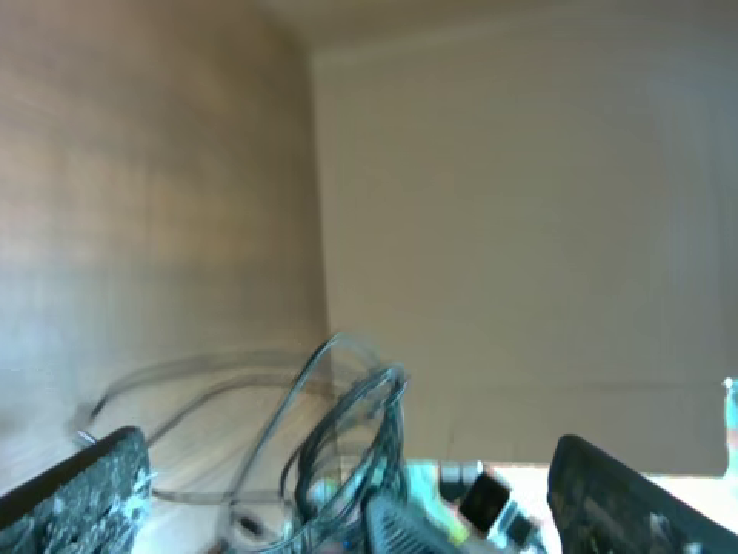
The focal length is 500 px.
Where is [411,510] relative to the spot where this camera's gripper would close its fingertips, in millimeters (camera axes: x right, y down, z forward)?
(31, 119, 231)

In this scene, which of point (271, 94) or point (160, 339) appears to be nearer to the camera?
point (160, 339)

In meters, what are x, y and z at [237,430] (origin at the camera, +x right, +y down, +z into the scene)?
(-0.172, 0.199, 0.642)

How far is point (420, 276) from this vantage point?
921 mm

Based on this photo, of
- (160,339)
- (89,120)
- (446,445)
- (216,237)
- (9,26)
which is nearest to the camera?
(9,26)

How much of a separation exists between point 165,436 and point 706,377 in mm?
797

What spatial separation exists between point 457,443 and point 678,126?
0.644 metres

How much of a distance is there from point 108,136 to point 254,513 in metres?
0.506

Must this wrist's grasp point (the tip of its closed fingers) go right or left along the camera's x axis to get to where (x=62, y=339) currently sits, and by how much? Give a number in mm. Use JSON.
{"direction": "left", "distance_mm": 250}

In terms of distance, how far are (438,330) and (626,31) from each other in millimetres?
581

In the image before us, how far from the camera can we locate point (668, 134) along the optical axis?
79.8cm

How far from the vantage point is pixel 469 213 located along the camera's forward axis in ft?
2.929

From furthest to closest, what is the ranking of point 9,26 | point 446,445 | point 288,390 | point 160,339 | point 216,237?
point 446,445
point 288,390
point 216,237
point 160,339
point 9,26

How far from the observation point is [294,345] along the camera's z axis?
816 millimetres

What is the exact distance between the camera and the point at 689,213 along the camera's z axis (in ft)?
2.605

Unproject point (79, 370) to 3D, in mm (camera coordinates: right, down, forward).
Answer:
(-248, 80, 416)

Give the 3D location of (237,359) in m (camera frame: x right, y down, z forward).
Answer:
(-0.174, 0.109, 0.652)

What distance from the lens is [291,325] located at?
808mm

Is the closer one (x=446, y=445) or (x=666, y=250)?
(x=666, y=250)

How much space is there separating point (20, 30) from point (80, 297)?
0.717ft

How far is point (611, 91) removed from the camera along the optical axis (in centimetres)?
81.8

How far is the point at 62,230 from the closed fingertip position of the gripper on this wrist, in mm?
410

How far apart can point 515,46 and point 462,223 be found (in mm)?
313

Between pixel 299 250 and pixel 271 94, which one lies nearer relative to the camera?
pixel 271 94

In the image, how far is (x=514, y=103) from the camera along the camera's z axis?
862 millimetres

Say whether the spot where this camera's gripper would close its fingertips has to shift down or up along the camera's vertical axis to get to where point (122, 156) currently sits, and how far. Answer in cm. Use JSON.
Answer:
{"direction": "up", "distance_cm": 15.2}

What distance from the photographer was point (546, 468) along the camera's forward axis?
0.871m
